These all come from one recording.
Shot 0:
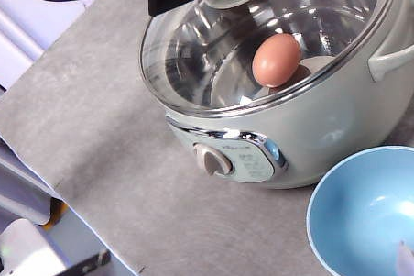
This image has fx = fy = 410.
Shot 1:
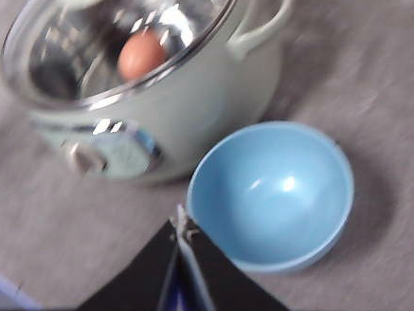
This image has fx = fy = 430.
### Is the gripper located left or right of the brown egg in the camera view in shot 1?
Right.

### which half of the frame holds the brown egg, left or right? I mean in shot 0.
Right.

